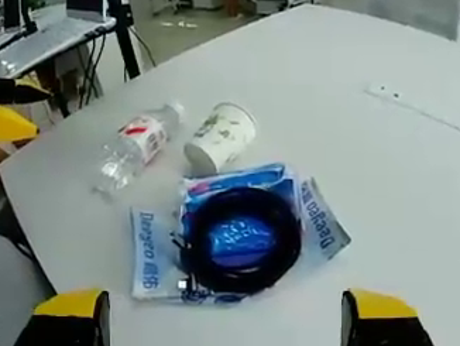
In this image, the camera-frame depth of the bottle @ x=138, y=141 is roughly 37.6 centimetres.
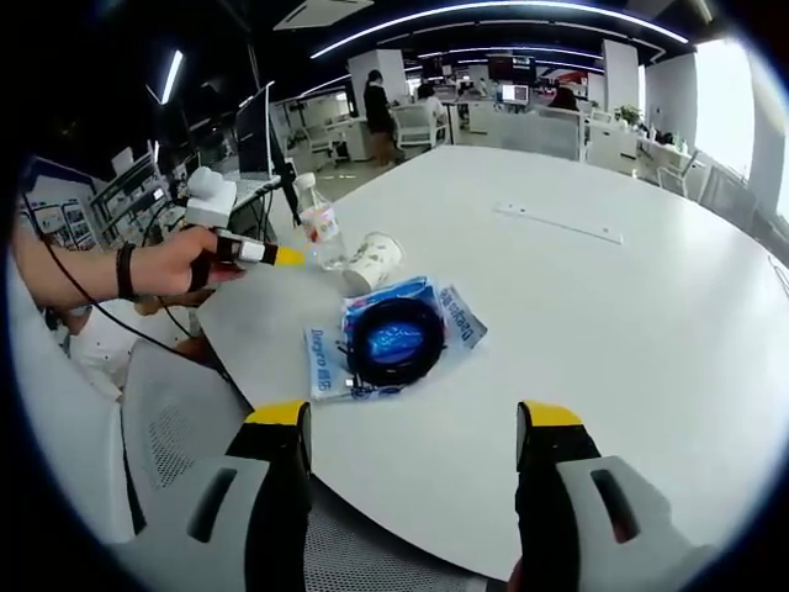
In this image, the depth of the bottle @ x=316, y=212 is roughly 38.1 centimetres.
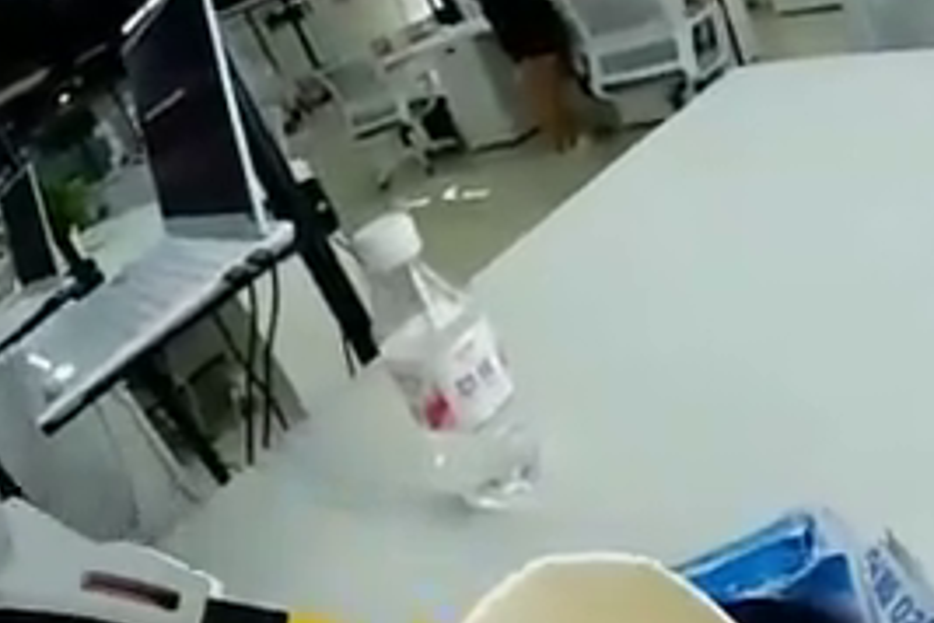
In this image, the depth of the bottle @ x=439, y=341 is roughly 37.1 centimetres.
